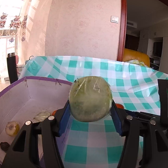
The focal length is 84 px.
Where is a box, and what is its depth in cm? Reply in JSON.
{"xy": [43, 92], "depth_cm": 31.9}
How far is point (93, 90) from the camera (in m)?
0.102
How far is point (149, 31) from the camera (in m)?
2.331
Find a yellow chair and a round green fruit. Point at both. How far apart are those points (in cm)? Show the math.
Yellow chair: pixel (136, 57), depth ≈ 140.2 cm
Round green fruit: pixel (90, 99), depth ≈ 9.8 cm
Offset in the image plane ≈ 99.1 cm
Depth offset = 140.2 − 9.8 = 130.4 cm
Straight-line distance = √(offset in the image plane² + depth offset²) = √(99.1² + 130.4²) = 163.8 cm
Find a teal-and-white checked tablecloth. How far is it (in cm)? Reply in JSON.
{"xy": [138, 84], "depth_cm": 52.1}
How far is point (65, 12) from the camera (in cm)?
76.7
